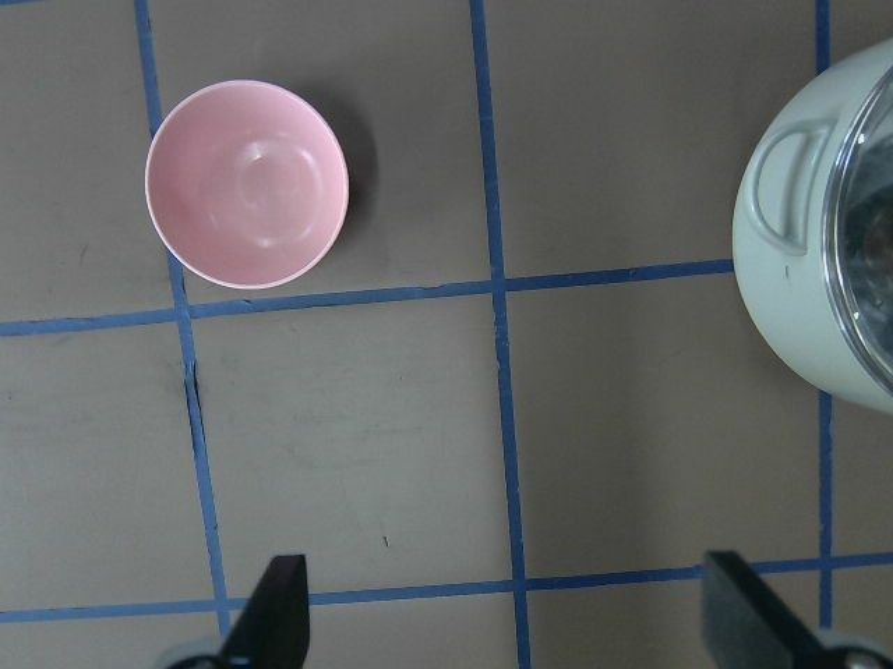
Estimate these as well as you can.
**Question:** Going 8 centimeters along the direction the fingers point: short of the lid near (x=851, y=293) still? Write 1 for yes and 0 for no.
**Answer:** 1

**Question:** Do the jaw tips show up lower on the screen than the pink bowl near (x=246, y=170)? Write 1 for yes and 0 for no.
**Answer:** 1

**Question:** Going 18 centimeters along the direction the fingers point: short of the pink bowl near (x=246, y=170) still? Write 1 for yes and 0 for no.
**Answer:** 1

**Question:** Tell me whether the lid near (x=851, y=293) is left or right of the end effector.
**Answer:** Right

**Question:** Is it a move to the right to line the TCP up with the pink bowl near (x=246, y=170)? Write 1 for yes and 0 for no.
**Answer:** 0

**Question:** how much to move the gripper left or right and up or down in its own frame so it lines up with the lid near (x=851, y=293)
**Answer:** 20.6 centimeters to the right, 6.1 centimeters up

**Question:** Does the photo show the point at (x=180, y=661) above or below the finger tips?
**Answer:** Below

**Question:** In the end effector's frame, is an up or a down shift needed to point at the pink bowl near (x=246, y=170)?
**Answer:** Up

